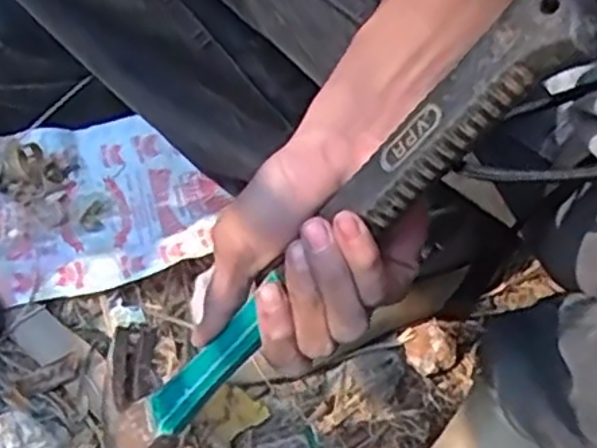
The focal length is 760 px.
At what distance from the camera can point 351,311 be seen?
329mm

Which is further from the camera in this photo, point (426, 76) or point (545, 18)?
point (426, 76)

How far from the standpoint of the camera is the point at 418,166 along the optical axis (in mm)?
315

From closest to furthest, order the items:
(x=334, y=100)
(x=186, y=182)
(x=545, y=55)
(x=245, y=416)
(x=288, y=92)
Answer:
1. (x=545, y=55)
2. (x=334, y=100)
3. (x=288, y=92)
4. (x=245, y=416)
5. (x=186, y=182)

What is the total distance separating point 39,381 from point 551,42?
1.315 ft

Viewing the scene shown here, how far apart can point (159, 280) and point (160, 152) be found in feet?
0.51

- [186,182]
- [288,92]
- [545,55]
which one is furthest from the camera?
[186,182]

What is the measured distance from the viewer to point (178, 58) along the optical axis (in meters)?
0.43

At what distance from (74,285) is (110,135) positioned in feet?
0.63

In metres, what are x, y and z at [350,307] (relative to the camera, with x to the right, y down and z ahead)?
(0.022, 0.036, 0.328)

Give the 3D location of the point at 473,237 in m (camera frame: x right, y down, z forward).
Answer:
(0.114, 0.009, 0.507)

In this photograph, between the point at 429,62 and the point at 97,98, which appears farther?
the point at 97,98

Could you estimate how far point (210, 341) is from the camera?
38.6 cm

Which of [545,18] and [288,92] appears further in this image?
[288,92]

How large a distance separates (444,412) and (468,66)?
30.9 centimetres

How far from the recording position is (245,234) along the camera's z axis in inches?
13.85

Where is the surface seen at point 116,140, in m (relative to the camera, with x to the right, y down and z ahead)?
(-0.171, -0.078, 0.709)

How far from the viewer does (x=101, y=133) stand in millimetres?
708

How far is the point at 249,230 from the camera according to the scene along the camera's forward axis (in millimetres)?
350

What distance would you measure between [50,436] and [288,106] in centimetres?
26.4

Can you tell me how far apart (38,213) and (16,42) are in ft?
0.47

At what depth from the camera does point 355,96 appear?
364 millimetres

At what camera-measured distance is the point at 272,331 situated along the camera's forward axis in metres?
0.35
